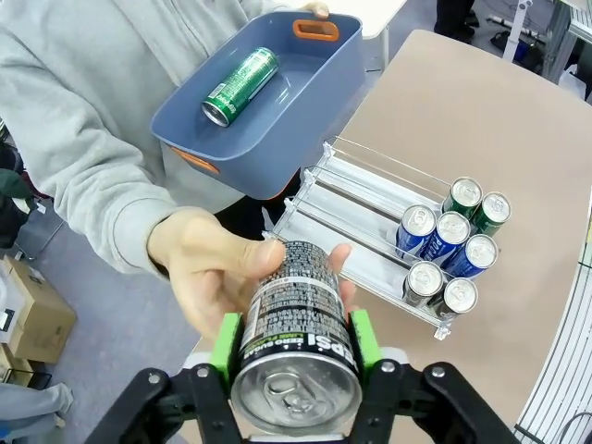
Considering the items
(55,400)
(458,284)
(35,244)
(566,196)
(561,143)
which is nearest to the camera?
(458,284)

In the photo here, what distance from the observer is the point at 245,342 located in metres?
0.121

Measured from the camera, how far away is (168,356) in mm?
1467

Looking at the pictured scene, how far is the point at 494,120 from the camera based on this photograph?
662 millimetres

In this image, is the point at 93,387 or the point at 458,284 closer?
the point at 458,284

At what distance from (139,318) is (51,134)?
57.97 inches

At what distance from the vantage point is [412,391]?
9.6 centimetres

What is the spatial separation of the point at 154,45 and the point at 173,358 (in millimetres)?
1459

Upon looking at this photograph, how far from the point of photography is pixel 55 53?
0.304m

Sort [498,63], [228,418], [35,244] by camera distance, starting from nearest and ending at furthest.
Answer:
[228,418], [498,63], [35,244]

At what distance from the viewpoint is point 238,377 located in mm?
105

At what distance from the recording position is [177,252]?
0.808ft

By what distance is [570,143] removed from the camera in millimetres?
603

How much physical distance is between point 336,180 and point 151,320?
134.8 cm

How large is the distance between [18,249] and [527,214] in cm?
295.3

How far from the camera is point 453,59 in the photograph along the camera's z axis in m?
0.754

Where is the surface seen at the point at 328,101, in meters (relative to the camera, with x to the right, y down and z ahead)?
(0.040, -0.155, 0.397)

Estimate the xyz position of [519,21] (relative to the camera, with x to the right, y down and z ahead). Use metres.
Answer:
(1.106, -1.011, 1.163)

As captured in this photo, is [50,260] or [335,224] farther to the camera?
[50,260]

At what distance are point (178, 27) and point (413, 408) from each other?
0.505 metres

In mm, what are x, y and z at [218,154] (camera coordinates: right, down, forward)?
(-112, -100, 461)

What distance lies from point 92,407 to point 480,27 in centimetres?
365.9

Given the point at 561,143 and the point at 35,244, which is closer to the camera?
the point at 561,143
